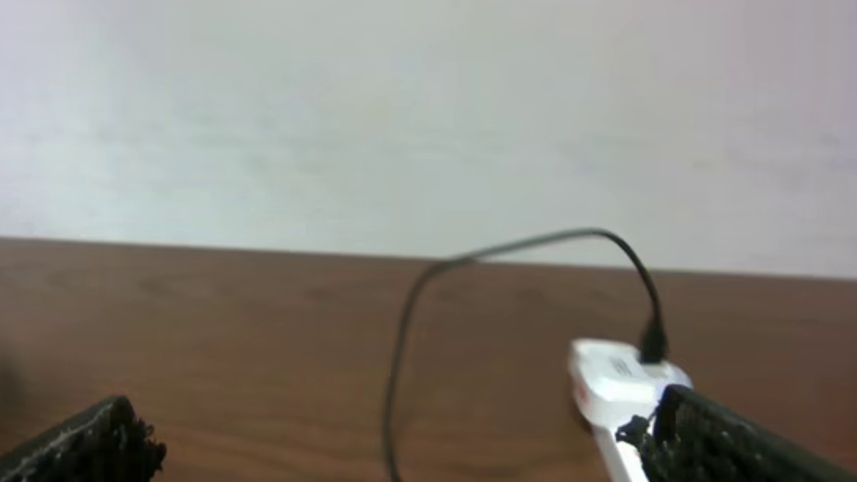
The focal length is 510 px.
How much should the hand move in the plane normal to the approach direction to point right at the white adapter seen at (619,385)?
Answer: 15.0 centimetres to the right, 14.2 centimetres down.
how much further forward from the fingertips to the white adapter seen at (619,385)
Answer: 19.3 centimetres.
